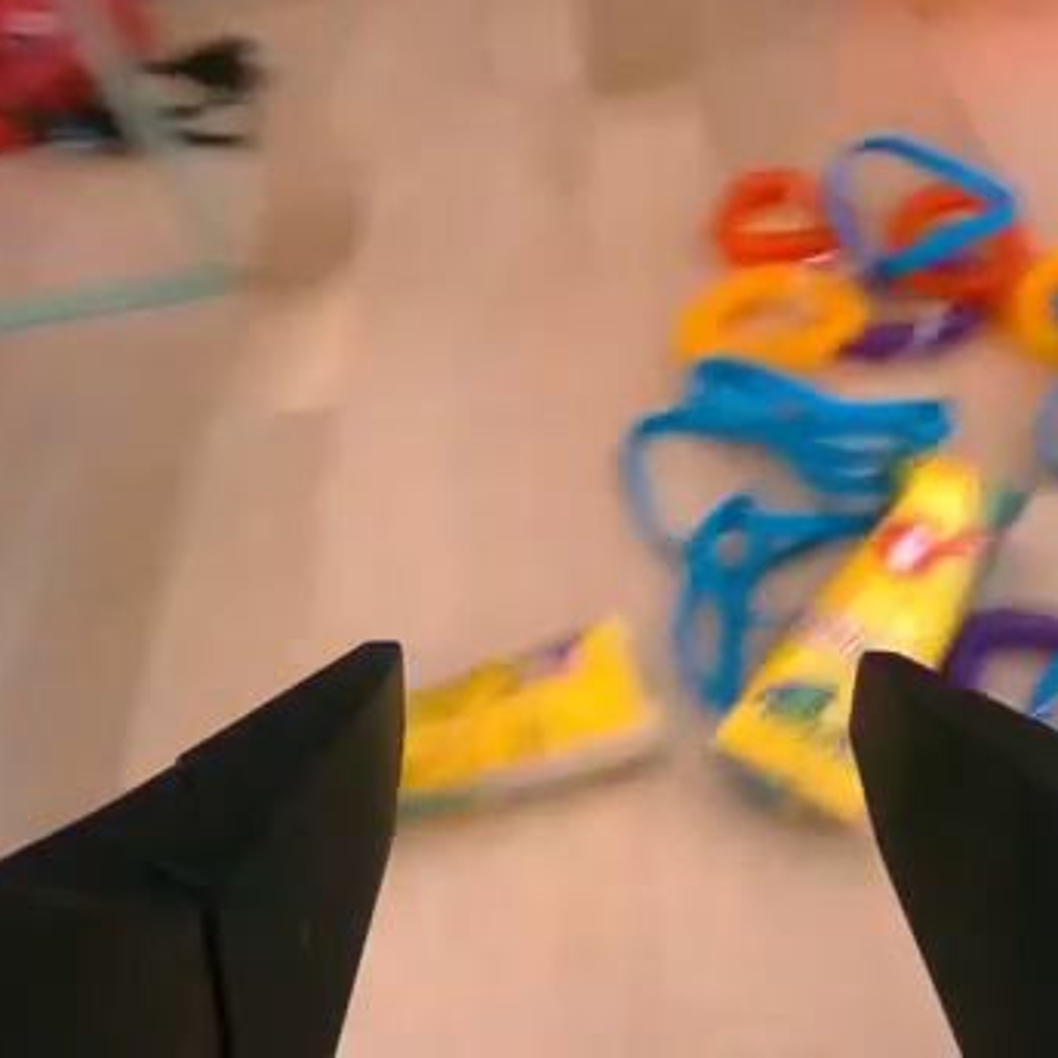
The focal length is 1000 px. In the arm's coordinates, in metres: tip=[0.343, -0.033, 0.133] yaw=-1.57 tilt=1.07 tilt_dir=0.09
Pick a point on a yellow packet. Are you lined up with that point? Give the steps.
Yellow packet: pixel (518, 715)
Spot straight below the gripper: (687, 993)
Gap right in the image ≈ -0.032 m
Gap up in the image ≈ 0.058 m
Image right, in the arm's axes = (cos(yaw), sin(yaw)) = (cos(-1.57), sin(-1.57)) = (0.001, -1.000)
Image up, in the arm's axes = (-sin(yaw), cos(yaw)) = (1.000, 0.001)
Move = gap right × image right + gap up × image up = -0.032 × (0.001, -1.000) + 0.058 × (1.000, 0.001) = (0.058, 0.032) m
Goal = tip + move = (0.343, -0.033) + (0.058, 0.032) = (0.401, -0.001) m
Distance to move = √(0.058² + 0.032²) = 0.066 m
Lined up (within 0.02 m)? 0.066 ≥ 0.02, so no
